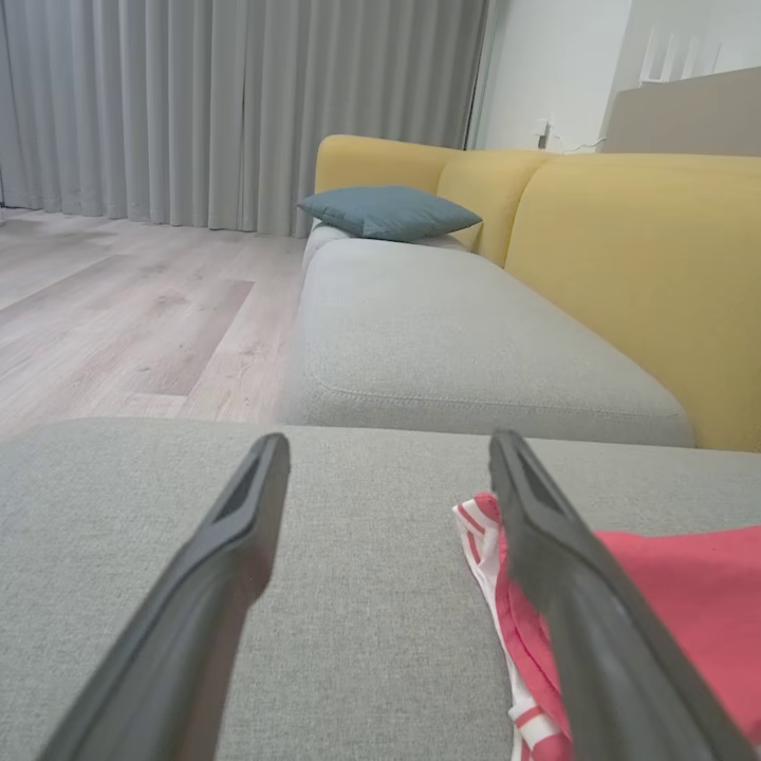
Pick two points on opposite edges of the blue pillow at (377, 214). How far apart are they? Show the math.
True span ≈ 57.1 cm
Opposite edges: (310, 214), (474, 214)
Span in pixels = 474 − 310 = 164 px
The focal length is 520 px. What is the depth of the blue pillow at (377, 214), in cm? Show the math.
Depth = focal length × true span / span in pixels = 520 × 57.1 / 164 = 181.0 cm
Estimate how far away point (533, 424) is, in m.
0.655
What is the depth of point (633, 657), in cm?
6.1
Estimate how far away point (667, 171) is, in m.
0.940
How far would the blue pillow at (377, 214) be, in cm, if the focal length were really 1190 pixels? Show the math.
Depth = focal length × true span / span in pixels = 1190 × 57.1 / 164 = 414.3 cm
